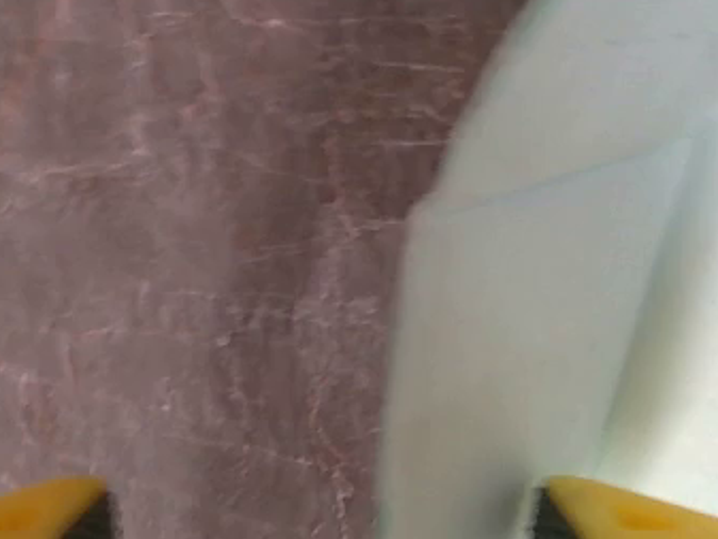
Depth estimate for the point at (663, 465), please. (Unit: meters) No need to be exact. 0.13m.
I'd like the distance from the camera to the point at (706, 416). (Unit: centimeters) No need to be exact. I'd estimate 12cm.
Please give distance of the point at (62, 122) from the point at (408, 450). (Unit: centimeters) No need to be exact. 8cm
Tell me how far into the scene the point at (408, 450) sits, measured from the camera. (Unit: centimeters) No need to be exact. Somewhere near 14cm.
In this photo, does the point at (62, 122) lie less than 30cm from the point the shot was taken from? yes
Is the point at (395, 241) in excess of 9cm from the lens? yes
